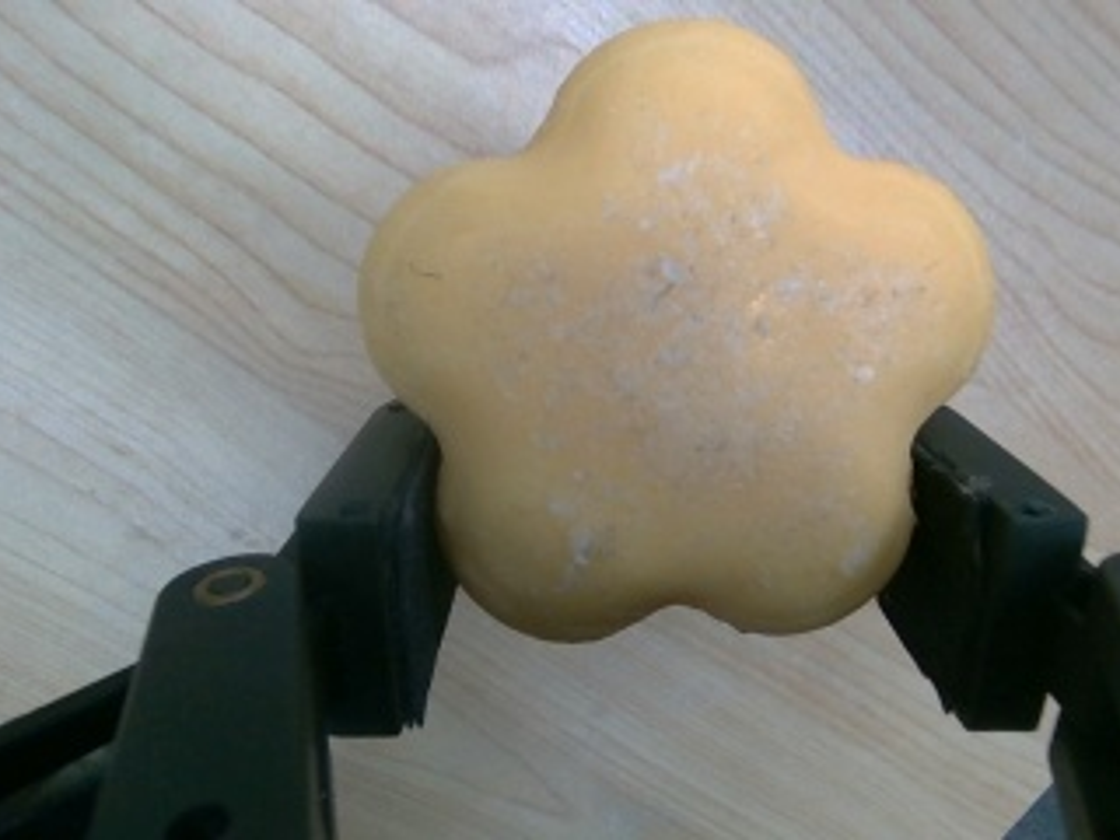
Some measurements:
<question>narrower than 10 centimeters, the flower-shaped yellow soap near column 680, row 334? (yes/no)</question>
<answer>yes</answer>
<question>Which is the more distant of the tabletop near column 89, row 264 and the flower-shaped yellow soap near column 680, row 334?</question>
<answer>The farther one is the tabletop.</answer>
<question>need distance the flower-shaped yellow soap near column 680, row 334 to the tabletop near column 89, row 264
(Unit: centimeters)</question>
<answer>About 12.7 centimeters.</answer>
